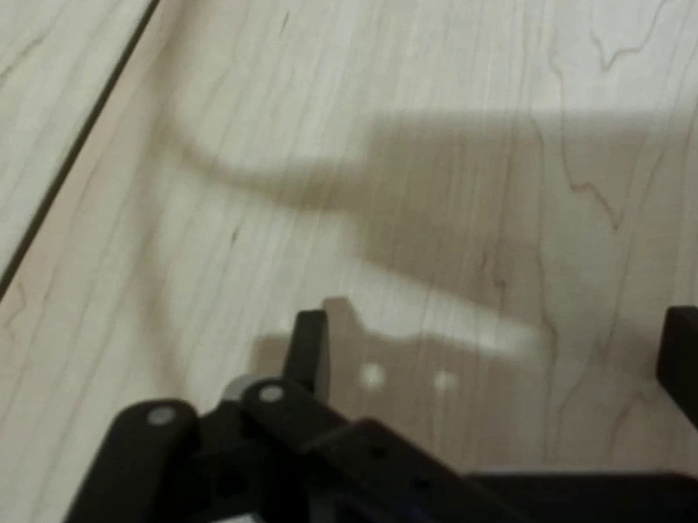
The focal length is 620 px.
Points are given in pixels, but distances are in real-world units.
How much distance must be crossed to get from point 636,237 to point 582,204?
2.1cm

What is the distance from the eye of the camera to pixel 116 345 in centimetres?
19.0

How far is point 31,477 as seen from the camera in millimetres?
175

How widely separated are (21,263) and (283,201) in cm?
8.2

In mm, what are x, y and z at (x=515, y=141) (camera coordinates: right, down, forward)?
(60, -43, 219)

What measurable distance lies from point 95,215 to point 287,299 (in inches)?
2.67

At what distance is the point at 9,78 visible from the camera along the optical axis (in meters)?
0.216

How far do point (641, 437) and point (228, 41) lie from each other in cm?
19.6

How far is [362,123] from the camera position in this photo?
0.223 m

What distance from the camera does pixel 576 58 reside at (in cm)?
23.3

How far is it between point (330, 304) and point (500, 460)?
0.228 feet

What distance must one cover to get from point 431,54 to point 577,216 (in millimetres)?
84

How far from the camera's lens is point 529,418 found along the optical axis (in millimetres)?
180

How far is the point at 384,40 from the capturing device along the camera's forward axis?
237mm

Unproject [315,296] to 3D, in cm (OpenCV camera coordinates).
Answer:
(-1.0, 1.1, 19.8)

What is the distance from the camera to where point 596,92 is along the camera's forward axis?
227 mm

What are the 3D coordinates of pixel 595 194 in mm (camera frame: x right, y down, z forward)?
(85, -23, 210)

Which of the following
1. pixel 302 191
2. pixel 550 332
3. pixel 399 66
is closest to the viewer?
pixel 550 332

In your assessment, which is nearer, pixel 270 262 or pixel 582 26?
pixel 270 262

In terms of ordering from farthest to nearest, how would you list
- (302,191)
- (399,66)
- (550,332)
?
(399,66) > (302,191) > (550,332)

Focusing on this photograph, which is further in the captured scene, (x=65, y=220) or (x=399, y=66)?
(x=399, y=66)

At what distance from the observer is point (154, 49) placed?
0.230 m

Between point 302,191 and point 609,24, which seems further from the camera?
point 609,24
